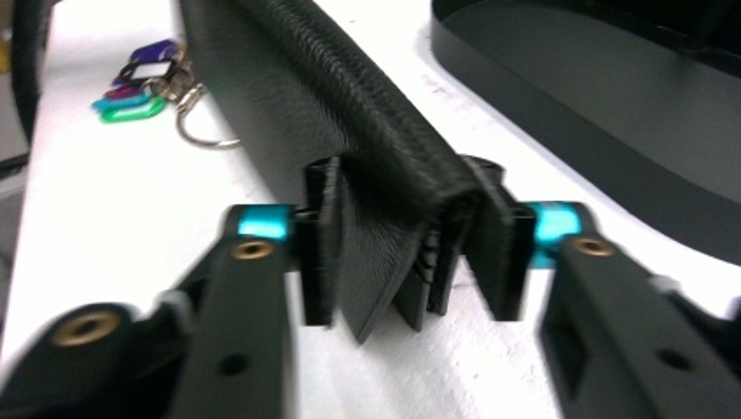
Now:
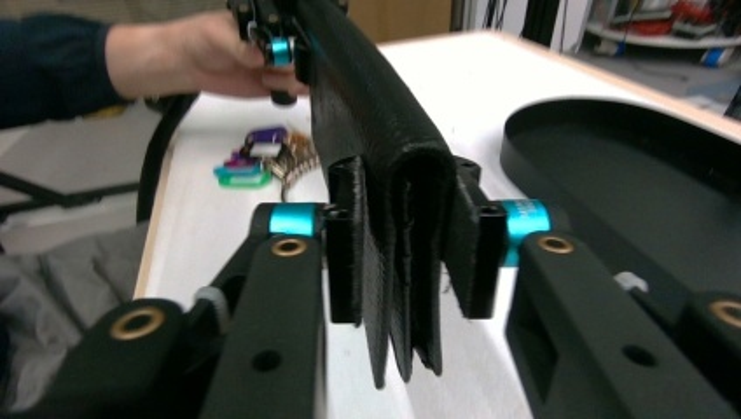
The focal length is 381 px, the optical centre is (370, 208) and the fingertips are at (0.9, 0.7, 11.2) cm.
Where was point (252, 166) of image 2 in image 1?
[139, 94]
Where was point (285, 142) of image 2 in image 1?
[176, 57]
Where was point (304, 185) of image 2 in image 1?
[206, 107]
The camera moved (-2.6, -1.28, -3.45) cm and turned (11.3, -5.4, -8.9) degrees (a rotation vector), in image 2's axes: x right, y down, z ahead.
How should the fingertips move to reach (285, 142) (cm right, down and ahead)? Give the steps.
Match in image 1: (176, 57)
Lens distortion: small
Corrected for the turn = (176, 57) rotated by (-11.3, 5.4, 8.9) degrees = (246, 120)
Parallax in x = 246 - 285 = -39 px
Pixels from centre = 246 - 370 = -124 px
Depth = (focal length * move right - pixels from centre * move ahead) / parallax = (381 * (-2.6) - (-124) * (-3.45)) / (-39) = (-990.6 - 427.8) / (-39) = -1418.4 / (-39) = 36.4 cm
Right of the camera = (x - centre x) * depth / focal length = (285 - 370) * 36.4 / 381 = -8.1 cm
Down from the camera = (y - centre y) * depth / focal length = (142 - 208) * 36.4 / 381 = -6.3 cm
From the fingertips = (right, down, depth) - fingertips = (-8.1, -6.3, 36.4) - (0.9, 0.7, 11.2) = (-9.0, -7.0, 25.2) cm
Would the fingertips close on that exact spot? no
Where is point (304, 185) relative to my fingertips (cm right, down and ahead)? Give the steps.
Match in image 1: (206, 107)
Lens distortion: small
Corrected for the turn = (206, 107) rotated by (-11.3, 5.4, 8.9) degrees = (263, 167)
Parallax in x = 263 - 304 = -41 px
Pixels from centre = 263 - 370 = -107 px
Depth = (focal length * move right - pixels from centre * move ahead) / parallax = (381 * (-2.6) - (-107) * (-3.45)) / (-41) = (-990.6 - 369.15) / (-41) = -1359.75 / (-41) = 33.2 cm
Right of the camera = (x - centre x) * depth / focal length = (304 - 370) * 33.2 / 381 = -5.8 cm
Down from the camera = (y - centre y) * depth / focal length = (185 - 208) * 33.2 / 381 = -2.0 cm
From the fingertips = (right, down, depth) - fingertips = (-5.8, -2.0, 33.2) - (0.9, 0.7, 11.2) = (-6.7, -2.7, 22.0) cm
Would the fingertips close on that exact spot? no
